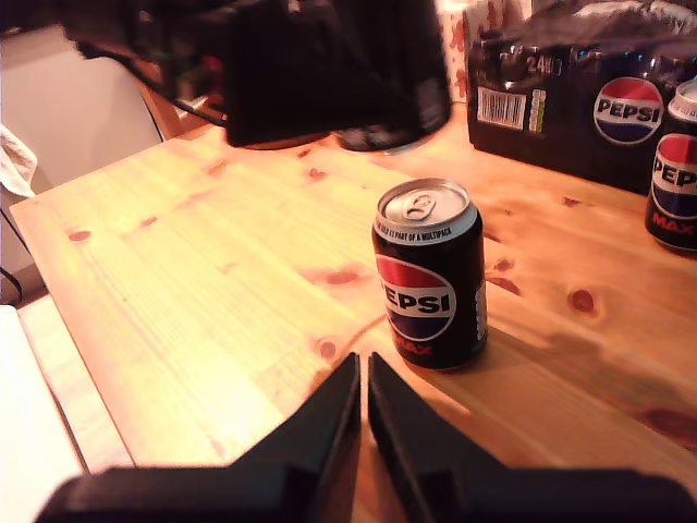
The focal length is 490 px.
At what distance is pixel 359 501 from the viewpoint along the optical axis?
266 mm

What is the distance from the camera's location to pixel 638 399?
28.3cm

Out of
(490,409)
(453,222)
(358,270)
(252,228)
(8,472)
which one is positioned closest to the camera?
(453,222)

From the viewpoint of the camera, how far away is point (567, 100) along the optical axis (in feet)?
1.507

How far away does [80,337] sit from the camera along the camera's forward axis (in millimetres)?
429

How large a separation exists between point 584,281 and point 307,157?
404 mm

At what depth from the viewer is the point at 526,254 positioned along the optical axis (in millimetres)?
407

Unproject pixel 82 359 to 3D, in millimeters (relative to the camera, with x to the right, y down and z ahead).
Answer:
(-223, 77, 404)

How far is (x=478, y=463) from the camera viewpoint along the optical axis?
0.258ft

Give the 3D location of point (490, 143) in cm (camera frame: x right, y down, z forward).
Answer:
(15.1, -13.6, 55.5)

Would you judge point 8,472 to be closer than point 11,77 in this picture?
Yes

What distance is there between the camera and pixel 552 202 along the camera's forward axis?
1.514 feet

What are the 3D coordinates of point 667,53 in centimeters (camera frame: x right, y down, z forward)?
(24.5, -16.6, 38.8)

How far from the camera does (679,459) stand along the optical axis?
0.825 feet

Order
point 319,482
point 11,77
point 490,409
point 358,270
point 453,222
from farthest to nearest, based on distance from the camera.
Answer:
point 11,77 > point 358,270 > point 490,409 > point 453,222 > point 319,482

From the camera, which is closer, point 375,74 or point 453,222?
point 375,74

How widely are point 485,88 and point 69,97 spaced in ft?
5.683

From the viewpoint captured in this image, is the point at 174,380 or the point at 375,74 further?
the point at 174,380

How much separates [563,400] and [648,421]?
0.044 m

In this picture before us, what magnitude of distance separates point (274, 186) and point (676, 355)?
17.66 inches

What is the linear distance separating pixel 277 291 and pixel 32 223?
0.422 metres

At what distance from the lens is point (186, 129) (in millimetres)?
843

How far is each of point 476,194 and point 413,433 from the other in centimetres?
43.8
